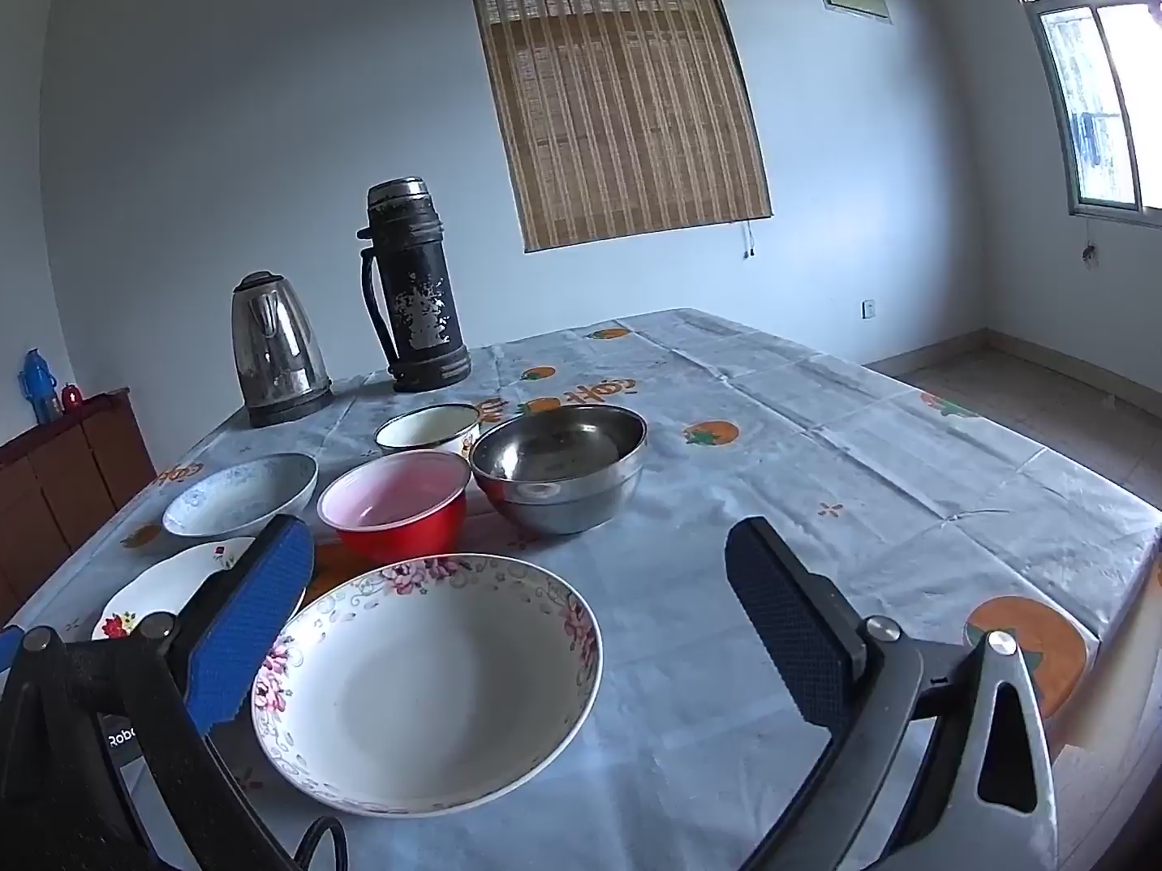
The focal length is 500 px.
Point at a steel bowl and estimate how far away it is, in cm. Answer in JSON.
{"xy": [551, 448], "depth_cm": 39.0}
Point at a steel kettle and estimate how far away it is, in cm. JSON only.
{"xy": [285, 382], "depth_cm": 76.2}
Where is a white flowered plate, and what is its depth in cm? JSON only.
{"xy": [429, 682], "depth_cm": 22.0}
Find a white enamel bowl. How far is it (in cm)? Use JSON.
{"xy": [239, 499], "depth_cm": 46.3}
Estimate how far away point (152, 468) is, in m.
2.135
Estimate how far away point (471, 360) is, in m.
0.905
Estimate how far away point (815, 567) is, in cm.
24.2
